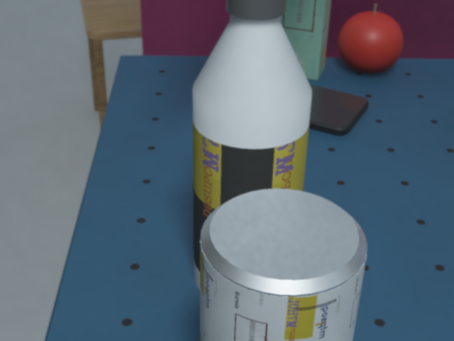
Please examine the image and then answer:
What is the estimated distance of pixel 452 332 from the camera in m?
0.414

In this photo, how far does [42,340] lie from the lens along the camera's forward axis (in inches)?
64.82

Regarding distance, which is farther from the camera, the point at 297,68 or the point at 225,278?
the point at 297,68

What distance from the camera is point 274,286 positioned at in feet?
0.934

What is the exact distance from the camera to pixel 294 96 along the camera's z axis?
36.3 centimetres

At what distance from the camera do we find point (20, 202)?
2.107m

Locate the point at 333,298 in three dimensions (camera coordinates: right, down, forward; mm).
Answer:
(44, 53, 292)

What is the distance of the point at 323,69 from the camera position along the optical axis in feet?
2.360

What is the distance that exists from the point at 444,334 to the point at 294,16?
0.361 metres

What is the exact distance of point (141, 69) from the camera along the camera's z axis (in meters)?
0.713

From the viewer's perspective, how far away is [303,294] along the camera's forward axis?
28.4cm

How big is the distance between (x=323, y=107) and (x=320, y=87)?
0.138ft

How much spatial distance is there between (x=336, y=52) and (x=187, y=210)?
0.666m

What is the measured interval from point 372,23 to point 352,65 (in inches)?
1.77

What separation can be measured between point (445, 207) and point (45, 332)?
4.395 ft

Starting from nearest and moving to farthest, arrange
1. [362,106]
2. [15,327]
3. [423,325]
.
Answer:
1. [423,325]
2. [362,106]
3. [15,327]

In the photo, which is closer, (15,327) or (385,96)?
(385,96)

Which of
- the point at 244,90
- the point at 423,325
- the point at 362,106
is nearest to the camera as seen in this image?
the point at 244,90

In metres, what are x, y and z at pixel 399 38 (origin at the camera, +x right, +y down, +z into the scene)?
(0.168, -0.128, 0.686)

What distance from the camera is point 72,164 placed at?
7.520 feet

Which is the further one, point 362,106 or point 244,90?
point 362,106

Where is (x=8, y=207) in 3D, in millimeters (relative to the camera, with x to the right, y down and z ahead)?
(-647, 108, 2087)

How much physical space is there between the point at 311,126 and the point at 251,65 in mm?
266
